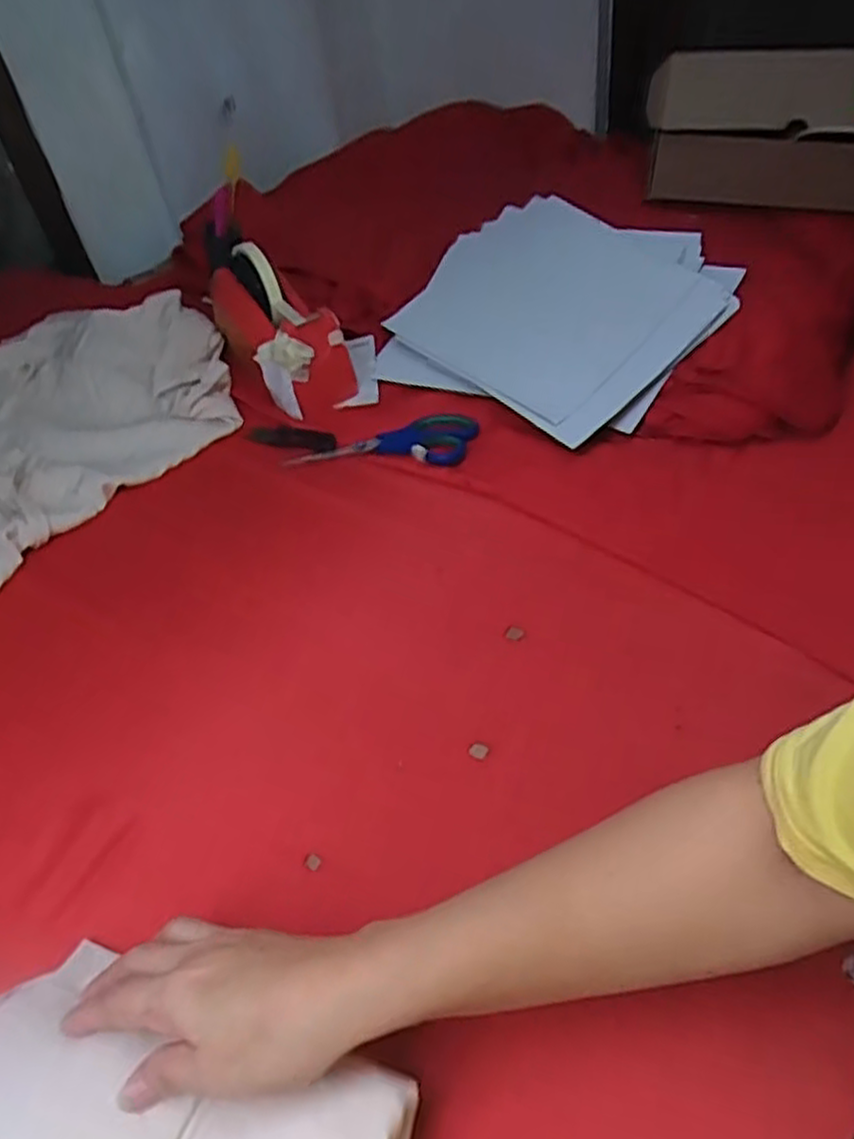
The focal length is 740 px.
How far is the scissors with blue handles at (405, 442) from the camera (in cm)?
69.4
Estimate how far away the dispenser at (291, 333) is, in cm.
77.1
